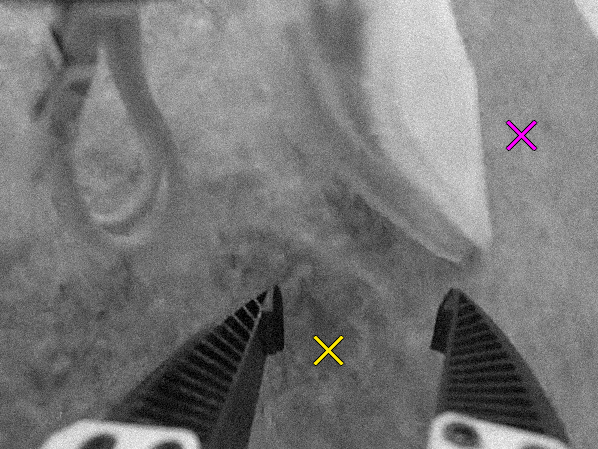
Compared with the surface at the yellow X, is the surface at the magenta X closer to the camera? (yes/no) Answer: no
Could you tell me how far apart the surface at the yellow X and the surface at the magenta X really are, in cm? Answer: 19.7
